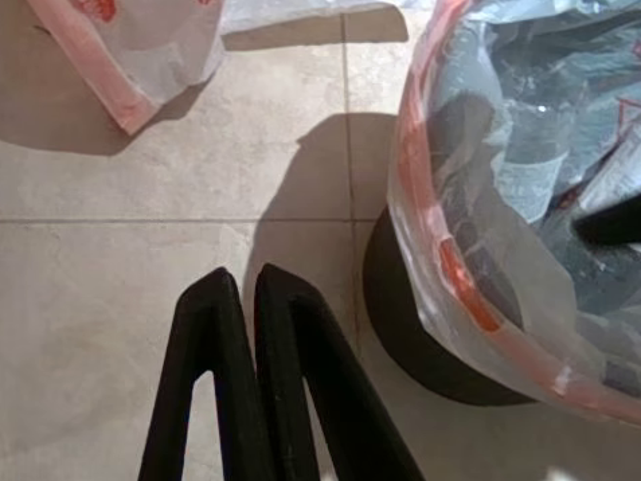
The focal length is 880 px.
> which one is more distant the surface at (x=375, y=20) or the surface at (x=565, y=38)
The surface at (x=375, y=20)
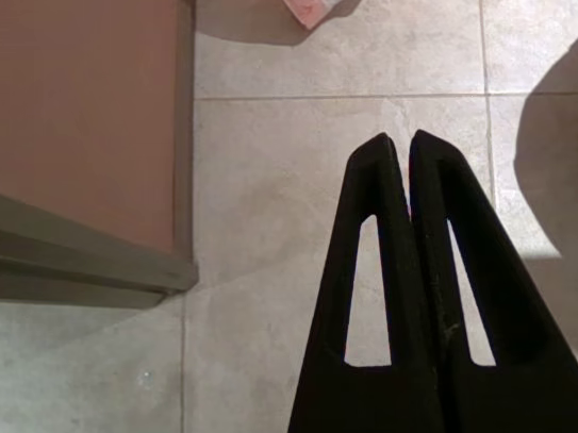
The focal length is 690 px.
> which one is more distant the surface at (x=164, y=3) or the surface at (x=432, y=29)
The surface at (x=432, y=29)
